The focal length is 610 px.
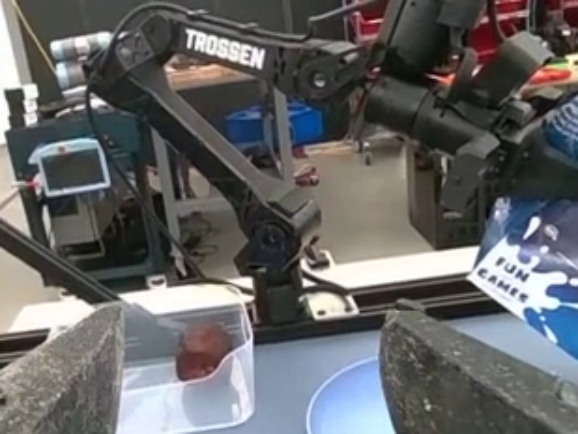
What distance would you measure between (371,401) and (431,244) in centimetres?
255.2

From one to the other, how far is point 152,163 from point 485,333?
2292 millimetres

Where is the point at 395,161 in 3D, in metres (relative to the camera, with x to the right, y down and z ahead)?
(0.715, -0.384, 4.379)

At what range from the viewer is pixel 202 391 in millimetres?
531

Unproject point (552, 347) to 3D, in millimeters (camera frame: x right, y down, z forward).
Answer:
(248, 125, 621)

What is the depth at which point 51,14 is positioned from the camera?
4.104 meters

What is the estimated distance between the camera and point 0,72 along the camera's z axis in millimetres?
4271

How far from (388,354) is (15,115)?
2.837 meters

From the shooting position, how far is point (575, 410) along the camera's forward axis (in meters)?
0.071

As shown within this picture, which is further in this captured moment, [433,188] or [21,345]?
[433,188]

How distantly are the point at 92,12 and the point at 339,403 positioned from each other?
13.729 ft

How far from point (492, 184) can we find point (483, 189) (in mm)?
11

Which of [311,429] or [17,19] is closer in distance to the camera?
[311,429]

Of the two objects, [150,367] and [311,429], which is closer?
[311,429]

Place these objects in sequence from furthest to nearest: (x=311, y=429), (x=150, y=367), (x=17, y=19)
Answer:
1. (x=17, y=19)
2. (x=150, y=367)
3. (x=311, y=429)

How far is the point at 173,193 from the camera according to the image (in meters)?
2.669

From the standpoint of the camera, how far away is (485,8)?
0.544 m

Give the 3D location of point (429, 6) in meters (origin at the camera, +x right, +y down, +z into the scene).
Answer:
(0.112, -0.174, 0.522)

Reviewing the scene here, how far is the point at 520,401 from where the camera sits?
0.073 meters

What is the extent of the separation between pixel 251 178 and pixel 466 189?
24.2 centimetres

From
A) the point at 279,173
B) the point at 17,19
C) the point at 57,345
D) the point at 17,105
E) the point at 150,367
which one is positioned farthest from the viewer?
the point at 17,19

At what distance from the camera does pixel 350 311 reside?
0.688 m

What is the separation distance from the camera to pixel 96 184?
255.5 cm
